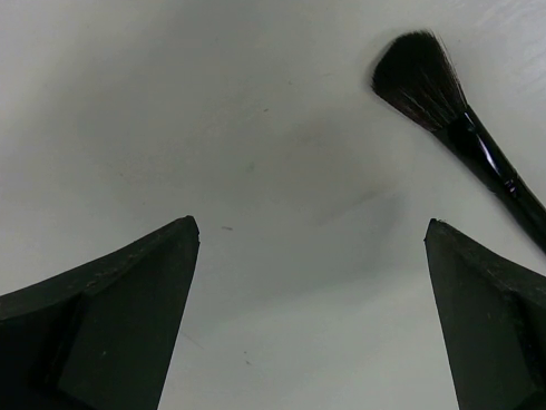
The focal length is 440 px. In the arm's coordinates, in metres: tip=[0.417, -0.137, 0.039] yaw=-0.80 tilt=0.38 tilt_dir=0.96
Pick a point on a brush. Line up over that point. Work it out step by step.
Brush: pixel (417, 80)
Going straight down, the gripper lands at: (318, 187)
Gap right in the image ≈ 0.033 m
Gap up in the image ≈ 0.047 m
Image right, in the arm's axes = (cos(yaw), sin(yaw)) = (cos(-0.80), sin(-0.80)) = (0.697, -0.717)
Image up, in the arm's axes = (-sin(yaw), cos(yaw)) = (0.717, 0.697)
Move = gap right × image right + gap up × image up = 0.033 × (0.697, -0.717) + 0.047 × (0.717, 0.697) = (0.057, 0.009) m
Target = tip + move = (0.417, -0.137) + (0.057, 0.009) = (0.474, -0.128) m
Distance to move = √(0.057² + 0.009²) = 0.058 m
Lined up before moving (within 0.02 m)? 0.058 ≥ 0.02, so no
